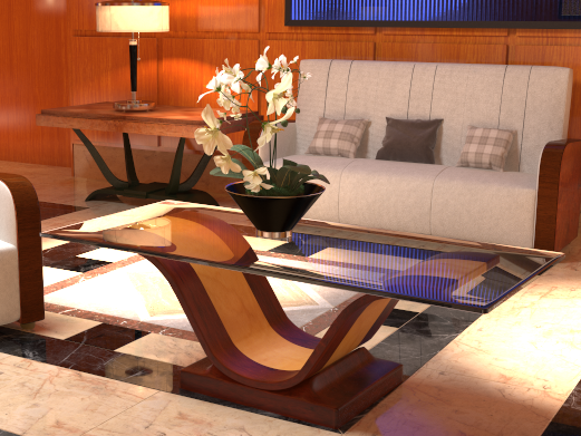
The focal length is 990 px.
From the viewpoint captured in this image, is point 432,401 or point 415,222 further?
point 415,222

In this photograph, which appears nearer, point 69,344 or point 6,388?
point 6,388

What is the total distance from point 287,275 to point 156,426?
2.05 feet

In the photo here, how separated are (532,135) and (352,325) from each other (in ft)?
8.77

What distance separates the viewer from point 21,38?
7.76m

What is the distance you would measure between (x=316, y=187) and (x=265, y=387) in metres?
0.71

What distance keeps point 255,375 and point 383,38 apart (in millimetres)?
3333

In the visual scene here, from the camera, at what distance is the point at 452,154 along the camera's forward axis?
5.54 metres

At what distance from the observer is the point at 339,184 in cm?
545

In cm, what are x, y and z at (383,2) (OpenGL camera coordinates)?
(54, 127, -588)

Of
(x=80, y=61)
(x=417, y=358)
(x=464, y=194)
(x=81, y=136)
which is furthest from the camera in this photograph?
(x=80, y=61)

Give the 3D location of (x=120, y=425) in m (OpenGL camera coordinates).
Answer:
(-0.51, -0.63, -2.96)

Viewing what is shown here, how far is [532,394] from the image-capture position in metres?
3.29

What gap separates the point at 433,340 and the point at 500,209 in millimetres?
1443

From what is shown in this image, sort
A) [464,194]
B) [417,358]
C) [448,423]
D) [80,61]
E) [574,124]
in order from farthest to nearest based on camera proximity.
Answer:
[80,61] > [574,124] > [464,194] > [417,358] > [448,423]

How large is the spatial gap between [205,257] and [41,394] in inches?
29.0

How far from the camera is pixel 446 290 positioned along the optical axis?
2.69 metres

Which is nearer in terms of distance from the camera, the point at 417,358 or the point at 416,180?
the point at 417,358

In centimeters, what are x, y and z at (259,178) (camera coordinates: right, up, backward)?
(-9, 12, -291)

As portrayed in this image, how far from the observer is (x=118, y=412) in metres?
3.06

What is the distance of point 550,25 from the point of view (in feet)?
17.9

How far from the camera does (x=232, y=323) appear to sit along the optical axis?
3.32 metres

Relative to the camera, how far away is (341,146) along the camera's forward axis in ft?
18.6
